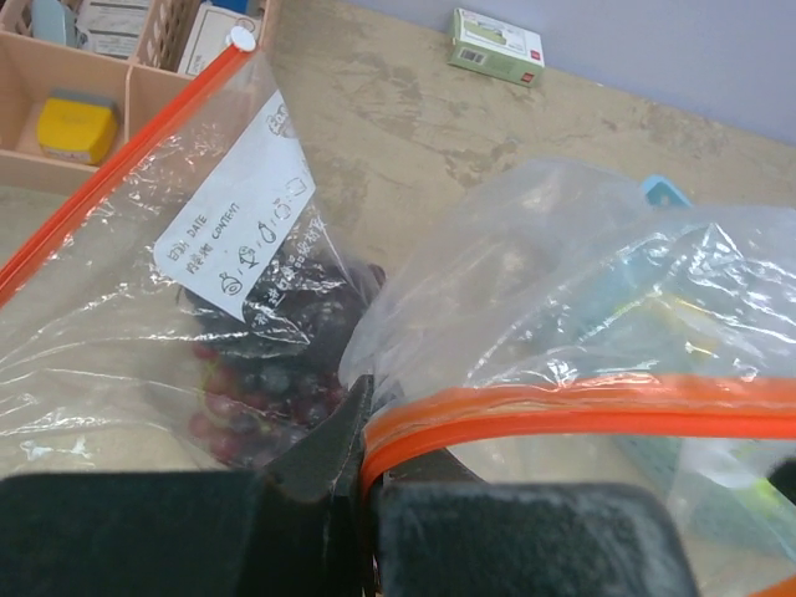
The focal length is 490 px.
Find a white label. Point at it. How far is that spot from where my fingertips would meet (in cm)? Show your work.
Where the fingertips would meet: at (377, 384), depth ≈ 14.8 cm
White label: at (222, 239), depth ≈ 25.6 cm
Ahead = object depth - fingertip depth = 25.6 - 14.8 = 10.8 cm
Right of the fingertips ≈ -8.9 cm
Down from the fingertips ≈ -5.8 cm
Total distance = sqrt(ahead^2 + right^2 + down^2) = sqrt(10.8^2 + (-8.9)^2 + (-5.8)^2) = 15.1 cm
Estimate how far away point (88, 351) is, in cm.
22.6
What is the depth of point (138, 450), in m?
0.32
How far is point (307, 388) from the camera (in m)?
0.28
